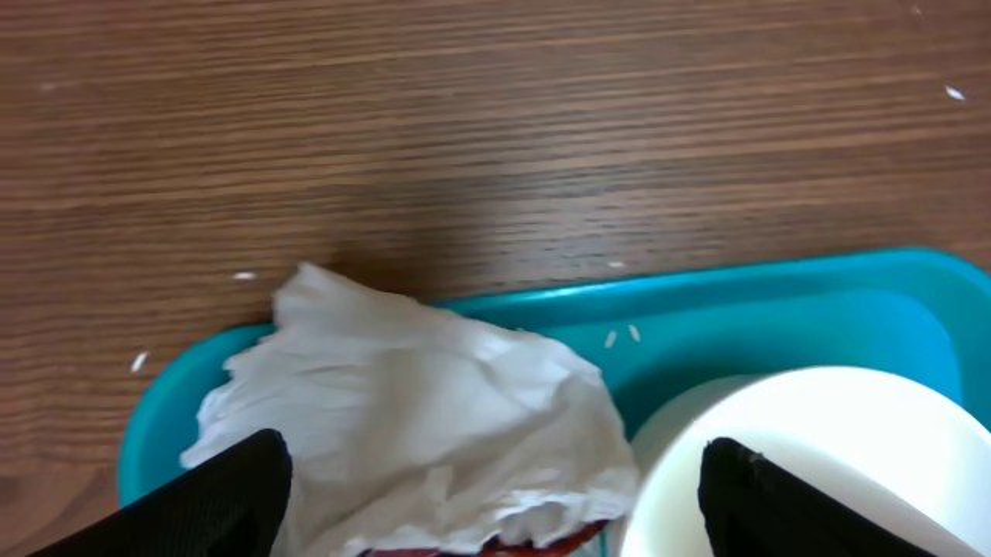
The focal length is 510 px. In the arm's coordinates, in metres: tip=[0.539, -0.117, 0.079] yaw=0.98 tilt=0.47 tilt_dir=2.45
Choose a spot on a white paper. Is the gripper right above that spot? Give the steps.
White paper: at (442, 412)
Spot straight below the gripper: (484, 402)
Gap right in the image ~ -0.011 m
Gap up in the image ~ -0.003 m
Image right, in the arm's axes = (cos(yaw), sin(yaw)) = (cos(0.98), sin(0.98)) = (0.557, 0.830)
Image up, in the arm's axes = (-sin(yaw), cos(yaw)) = (-0.830, 0.557)
Move = gap right * image right + gap up * image up = -0.011 * (0.557, 0.830) + (-0.003) * (-0.830, 0.557) = (-0.004, -0.011) m
Target = tip + move = (0.539, -0.117) + (-0.004, -0.011) = (0.535, -0.128) m
Distance to move = sqrt((-0.004)**2 + (-0.011)**2) = 0.012 m
Lined up (within 0.02 m)? 0.012 < 0.02, so yes
